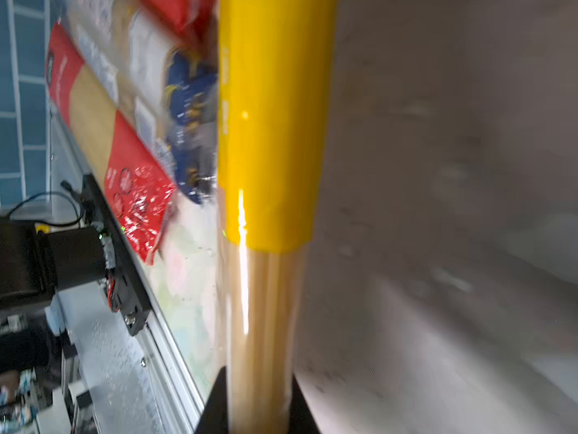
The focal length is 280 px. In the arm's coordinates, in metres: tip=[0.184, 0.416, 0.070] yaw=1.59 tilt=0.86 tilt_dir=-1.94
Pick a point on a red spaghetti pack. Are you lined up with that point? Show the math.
Red spaghetti pack: pixel (137, 187)
Going straight down, the gripper lands at: (335, 320)
Error right in the picture: about -0.167 m
Error up in the picture: about 0.052 m
Picture right, in the arm's axes = (cos(yaw), sin(yaw)) = (cos(1.59), sin(1.59)) = (-0.019, 1.000)
Picture up, in the arm's axes = (-sin(yaw), cos(yaw)) = (-1.000, -0.019)
Move = error right * picture right + error up * picture up = -0.167 * (-0.019, 1.000) + 0.052 * (-1.000, -0.019) = (-0.049, -0.168) m
New position = tip + move = (0.184, 0.416) + (-0.049, -0.168) = (0.135, 0.248) m
Distance to move = sqrt((-0.049)^2 + (-0.168)^2) = 0.175 m
Lined up (within 0.02 m)? 0.175 >= 0.02, so no
